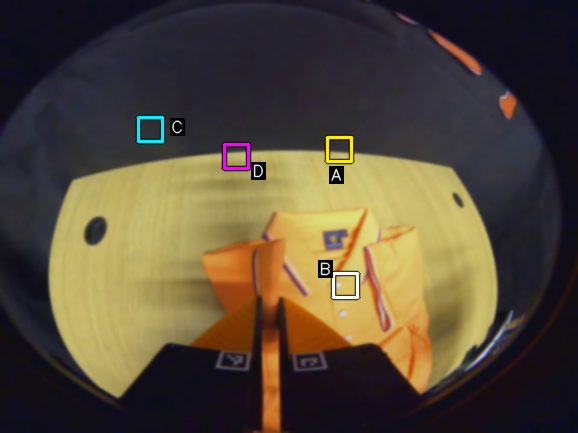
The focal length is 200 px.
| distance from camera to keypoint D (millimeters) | 332 |
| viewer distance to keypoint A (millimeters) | 372 |
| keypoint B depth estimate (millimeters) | 252 |
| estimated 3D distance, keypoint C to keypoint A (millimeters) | 359 |
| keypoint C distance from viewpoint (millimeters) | 218 |
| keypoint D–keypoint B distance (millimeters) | 308 |
